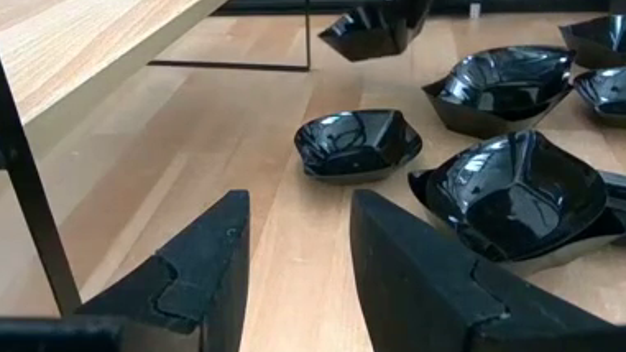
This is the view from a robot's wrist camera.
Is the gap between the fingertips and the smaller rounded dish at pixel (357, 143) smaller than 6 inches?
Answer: no
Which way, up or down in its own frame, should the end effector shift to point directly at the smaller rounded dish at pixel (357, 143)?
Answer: down
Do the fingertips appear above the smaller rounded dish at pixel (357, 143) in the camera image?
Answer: no
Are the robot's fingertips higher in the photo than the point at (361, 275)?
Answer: yes
